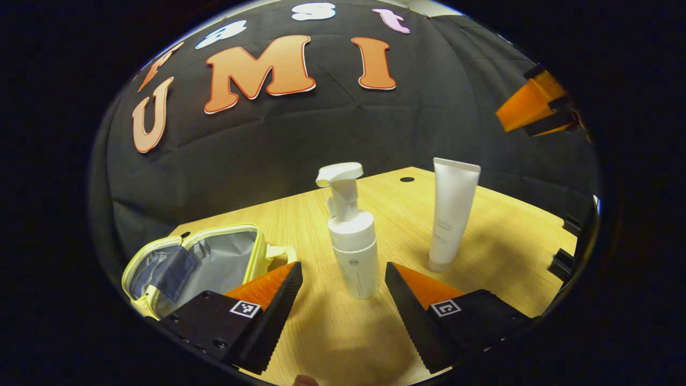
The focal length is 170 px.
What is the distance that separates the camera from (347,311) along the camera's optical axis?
6.55 inches

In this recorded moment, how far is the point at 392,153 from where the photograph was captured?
25.97 inches

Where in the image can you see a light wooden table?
(499, 242)

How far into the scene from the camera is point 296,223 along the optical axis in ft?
1.37

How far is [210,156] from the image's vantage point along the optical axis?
1.476 ft

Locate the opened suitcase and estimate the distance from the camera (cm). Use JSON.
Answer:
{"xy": [214, 262], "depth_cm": 27.6}

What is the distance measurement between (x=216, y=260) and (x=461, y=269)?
18.58 inches

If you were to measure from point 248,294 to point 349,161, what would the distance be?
591 millimetres

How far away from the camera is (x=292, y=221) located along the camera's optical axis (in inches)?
16.92

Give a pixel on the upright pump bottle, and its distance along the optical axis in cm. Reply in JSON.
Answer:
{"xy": [351, 242], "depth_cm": 13.3}

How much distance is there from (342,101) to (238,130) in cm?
35.7

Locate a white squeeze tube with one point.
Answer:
(449, 215)

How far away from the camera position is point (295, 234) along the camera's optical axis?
36.6 cm

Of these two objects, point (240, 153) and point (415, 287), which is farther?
point (240, 153)

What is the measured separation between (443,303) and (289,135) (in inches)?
22.69

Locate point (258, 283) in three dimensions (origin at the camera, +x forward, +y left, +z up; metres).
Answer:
(0.096, 0.059, -0.070)

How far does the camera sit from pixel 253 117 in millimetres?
434

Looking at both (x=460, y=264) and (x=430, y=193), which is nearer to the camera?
(x=460, y=264)

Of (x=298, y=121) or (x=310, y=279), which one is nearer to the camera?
(x=310, y=279)

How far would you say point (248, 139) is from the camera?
18.48 inches

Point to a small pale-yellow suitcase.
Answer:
[160,257]

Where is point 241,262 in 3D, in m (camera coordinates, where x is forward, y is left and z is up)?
(0.278, 0.200, -0.152)
